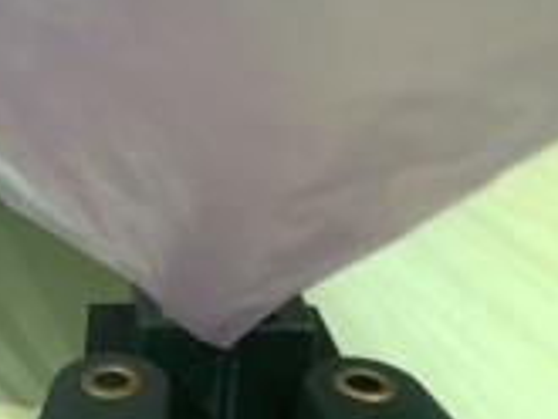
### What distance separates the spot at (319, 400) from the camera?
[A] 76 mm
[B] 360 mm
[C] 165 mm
[A] 76 mm

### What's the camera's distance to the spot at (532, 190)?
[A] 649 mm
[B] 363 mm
[B] 363 mm

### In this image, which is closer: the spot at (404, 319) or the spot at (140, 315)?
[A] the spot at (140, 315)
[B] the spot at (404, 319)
[A] the spot at (140, 315)

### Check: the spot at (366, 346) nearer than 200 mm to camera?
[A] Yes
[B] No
[B] No

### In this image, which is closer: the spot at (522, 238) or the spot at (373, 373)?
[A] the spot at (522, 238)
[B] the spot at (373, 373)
[B] the spot at (373, 373)

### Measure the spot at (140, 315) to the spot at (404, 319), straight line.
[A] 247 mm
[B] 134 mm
[A] 247 mm

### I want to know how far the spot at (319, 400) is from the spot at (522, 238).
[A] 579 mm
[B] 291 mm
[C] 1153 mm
[B] 291 mm

